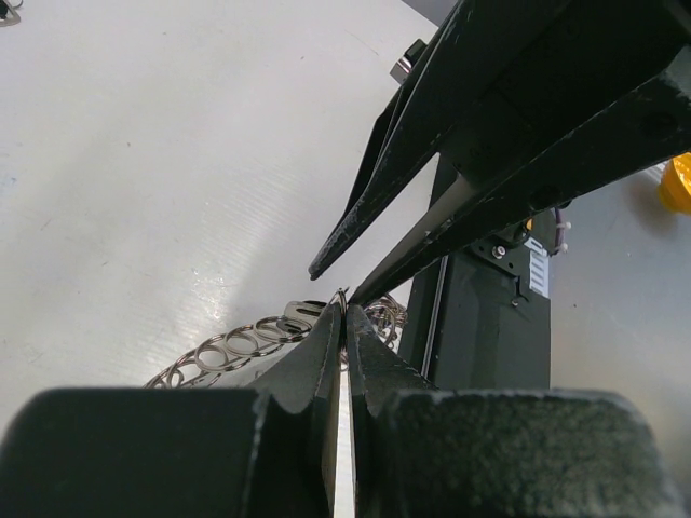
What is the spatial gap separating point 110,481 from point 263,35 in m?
0.477

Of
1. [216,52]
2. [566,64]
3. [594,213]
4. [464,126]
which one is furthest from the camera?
[594,213]

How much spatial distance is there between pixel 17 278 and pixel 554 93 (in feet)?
0.966

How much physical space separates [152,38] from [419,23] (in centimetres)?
36.4

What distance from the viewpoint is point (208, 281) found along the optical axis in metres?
0.303

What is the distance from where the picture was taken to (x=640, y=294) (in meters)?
0.546

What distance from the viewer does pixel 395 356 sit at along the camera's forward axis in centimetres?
9.8

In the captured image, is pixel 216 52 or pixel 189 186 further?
pixel 216 52

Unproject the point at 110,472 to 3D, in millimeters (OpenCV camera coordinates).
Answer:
(-17, 15, 30)

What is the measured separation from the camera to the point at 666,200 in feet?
2.200

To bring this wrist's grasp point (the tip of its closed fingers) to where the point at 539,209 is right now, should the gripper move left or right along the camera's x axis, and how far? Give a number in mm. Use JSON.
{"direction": "right", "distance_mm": 62}

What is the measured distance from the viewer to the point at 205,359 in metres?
0.280

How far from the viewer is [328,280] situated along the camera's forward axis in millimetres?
348

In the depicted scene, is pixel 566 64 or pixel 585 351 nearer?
pixel 566 64

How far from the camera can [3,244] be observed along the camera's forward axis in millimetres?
255

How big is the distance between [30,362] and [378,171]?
230mm

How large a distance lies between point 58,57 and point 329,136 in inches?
8.87

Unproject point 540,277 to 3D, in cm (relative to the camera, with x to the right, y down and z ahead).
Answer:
(21.4, 1.3, 46.9)

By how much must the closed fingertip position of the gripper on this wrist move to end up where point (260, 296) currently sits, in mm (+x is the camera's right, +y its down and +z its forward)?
(-63, 5, 166)

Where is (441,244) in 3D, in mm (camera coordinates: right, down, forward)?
(32, -7, 147)

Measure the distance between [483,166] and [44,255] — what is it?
0.863 feet

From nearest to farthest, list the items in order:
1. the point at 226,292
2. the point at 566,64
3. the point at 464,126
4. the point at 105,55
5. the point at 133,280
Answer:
the point at 566,64, the point at 464,126, the point at 133,280, the point at 226,292, the point at 105,55

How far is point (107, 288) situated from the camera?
10.67 inches

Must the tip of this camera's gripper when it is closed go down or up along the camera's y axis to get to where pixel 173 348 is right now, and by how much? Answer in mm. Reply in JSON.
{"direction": "down", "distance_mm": 36}

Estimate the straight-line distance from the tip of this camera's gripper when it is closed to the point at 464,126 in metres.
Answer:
0.085

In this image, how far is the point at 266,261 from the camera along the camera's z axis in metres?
0.329

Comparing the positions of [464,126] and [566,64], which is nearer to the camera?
[566,64]
